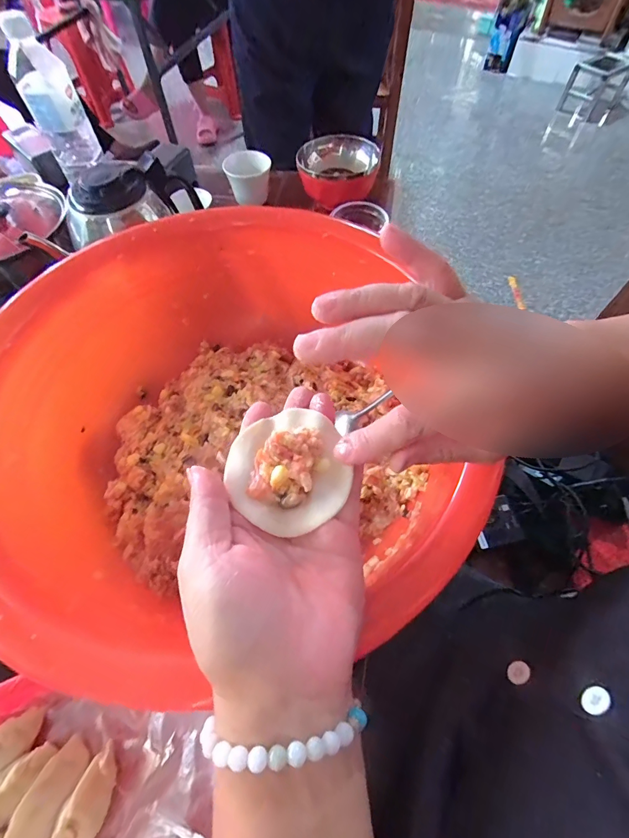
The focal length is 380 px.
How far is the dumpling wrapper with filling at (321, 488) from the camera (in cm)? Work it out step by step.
Opposite edges: (290, 407), (289, 539)
Actual span ≈ 7.3 cm
Apparent span = √((290 − 289)² + (539 − 407)²) = 132 px
Distance = focal length × actual span / apparent span = 380 × 7.3 / 132 = 21.0 cm
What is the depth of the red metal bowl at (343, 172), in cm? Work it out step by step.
Opposite edges: (296, 166), (380, 166)
Actual span ≈ 12.8 cm
Apparent span = 380 − 296 = 84 px
Distance = focal length × actual span / apparent span = 380 × 12.8 / 84 = 57.9 cm
